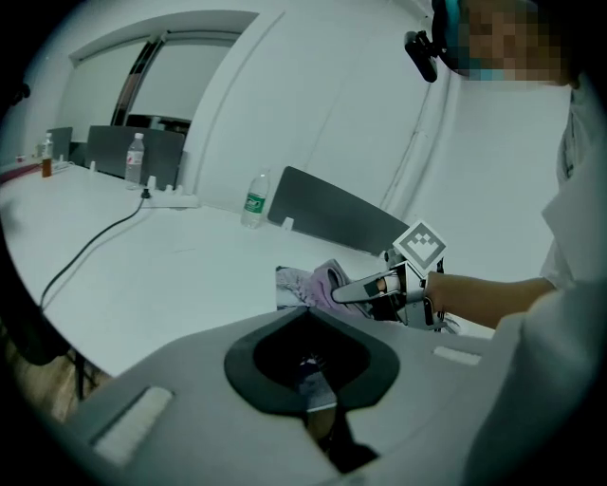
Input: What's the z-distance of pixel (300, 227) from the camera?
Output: I'd say 635 millimetres.
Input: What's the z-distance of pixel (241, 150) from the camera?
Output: I'd say 543 millimetres.
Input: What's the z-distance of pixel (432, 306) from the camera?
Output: I'd say 158 millimetres.
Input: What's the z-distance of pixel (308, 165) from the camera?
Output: I'd say 637 millimetres.
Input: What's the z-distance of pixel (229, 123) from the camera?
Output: I'd say 479 millimetres.
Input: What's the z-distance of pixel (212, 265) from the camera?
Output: I'd say 268 millimetres.
